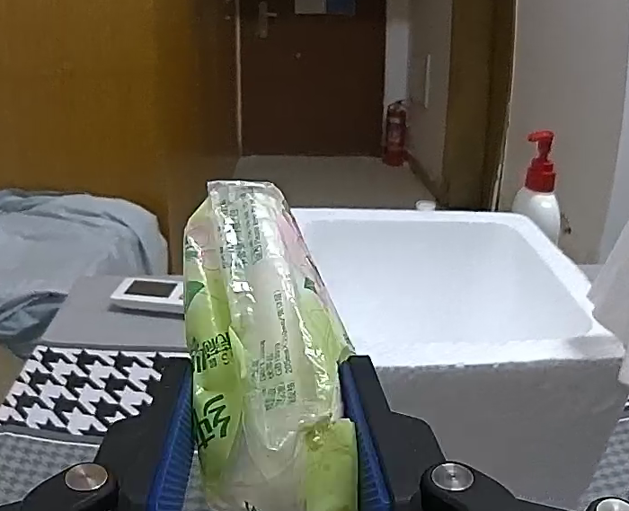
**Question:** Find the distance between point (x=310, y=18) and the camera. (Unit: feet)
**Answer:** 11.9ft

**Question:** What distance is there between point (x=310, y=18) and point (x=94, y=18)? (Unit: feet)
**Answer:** 8.7ft

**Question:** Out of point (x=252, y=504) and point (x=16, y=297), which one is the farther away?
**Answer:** point (x=16, y=297)

